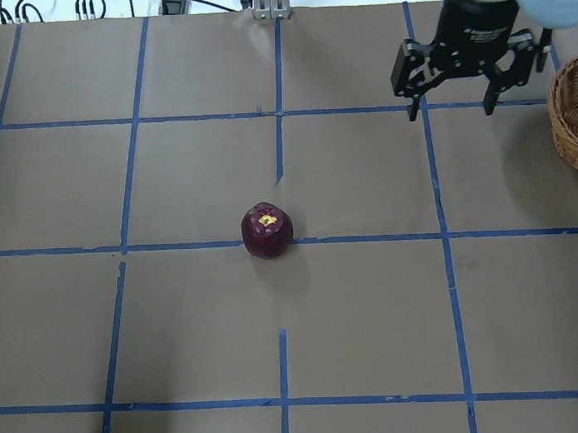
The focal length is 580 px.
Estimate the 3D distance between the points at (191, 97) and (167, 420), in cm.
53.9
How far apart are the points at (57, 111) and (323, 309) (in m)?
0.576
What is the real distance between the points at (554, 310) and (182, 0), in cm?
90.3
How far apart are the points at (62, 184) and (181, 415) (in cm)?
42.8
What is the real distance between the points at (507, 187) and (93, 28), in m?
0.789
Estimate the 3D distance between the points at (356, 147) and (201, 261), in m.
0.315
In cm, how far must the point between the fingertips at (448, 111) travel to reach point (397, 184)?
21.9
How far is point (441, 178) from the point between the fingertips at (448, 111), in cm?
22.2
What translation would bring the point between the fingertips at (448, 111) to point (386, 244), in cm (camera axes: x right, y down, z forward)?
-4.0, 15.8, 16.9
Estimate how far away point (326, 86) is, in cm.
99.9
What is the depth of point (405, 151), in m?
0.940
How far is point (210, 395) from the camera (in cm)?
79.4
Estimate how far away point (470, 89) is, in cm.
98.4
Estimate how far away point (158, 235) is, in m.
0.902
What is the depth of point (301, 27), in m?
1.051
